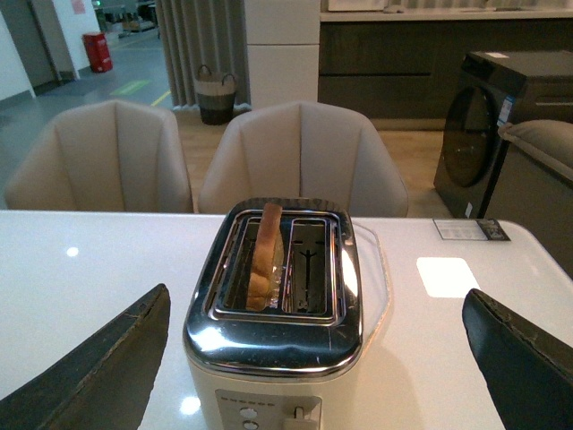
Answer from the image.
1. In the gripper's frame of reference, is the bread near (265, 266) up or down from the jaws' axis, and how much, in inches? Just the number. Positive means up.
-5.3
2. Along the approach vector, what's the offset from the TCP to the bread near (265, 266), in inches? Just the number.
7.4
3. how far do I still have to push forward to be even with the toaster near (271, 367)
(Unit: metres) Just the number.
0.099
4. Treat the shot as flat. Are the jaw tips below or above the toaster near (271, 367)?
above
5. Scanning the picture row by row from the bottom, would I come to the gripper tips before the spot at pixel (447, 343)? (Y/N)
N
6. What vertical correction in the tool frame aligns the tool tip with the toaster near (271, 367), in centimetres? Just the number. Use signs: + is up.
-16.0
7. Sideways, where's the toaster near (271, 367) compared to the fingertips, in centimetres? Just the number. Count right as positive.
-1.9
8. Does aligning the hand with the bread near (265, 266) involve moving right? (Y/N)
N
